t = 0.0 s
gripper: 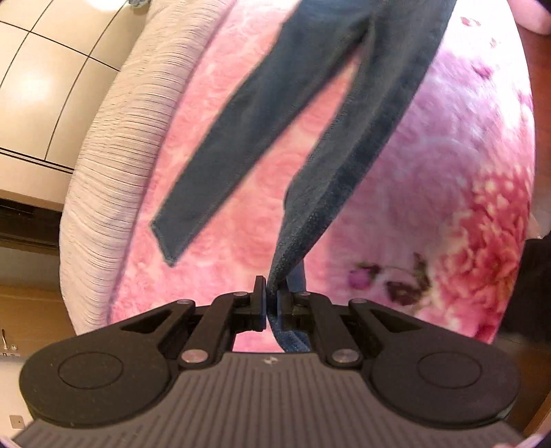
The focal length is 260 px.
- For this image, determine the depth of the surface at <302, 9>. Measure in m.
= 0.445
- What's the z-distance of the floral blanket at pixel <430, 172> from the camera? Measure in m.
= 0.285
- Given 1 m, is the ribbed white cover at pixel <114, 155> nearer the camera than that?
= yes
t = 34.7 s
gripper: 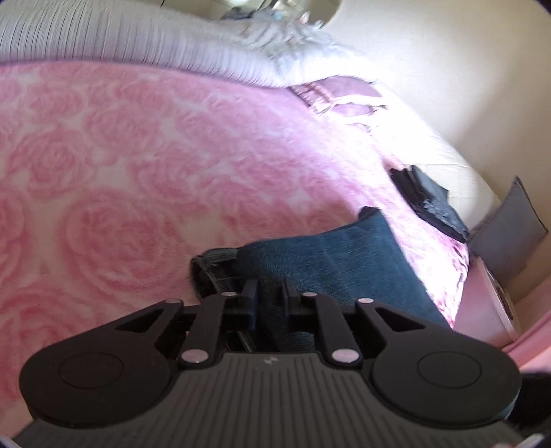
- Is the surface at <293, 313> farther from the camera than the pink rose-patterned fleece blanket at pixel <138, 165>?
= no
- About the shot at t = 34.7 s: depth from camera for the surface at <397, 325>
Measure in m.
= 0.076
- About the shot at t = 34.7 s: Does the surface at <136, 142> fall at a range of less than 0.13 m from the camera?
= no
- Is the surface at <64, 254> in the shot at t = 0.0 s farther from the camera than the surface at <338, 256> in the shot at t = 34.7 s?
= yes
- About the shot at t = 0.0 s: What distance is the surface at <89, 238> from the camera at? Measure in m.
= 0.599
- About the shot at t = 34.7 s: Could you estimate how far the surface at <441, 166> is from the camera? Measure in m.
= 0.896
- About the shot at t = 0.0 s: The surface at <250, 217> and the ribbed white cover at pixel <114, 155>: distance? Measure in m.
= 0.464
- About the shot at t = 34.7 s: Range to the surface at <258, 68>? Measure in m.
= 0.698
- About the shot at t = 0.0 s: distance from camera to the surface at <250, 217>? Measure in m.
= 0.444
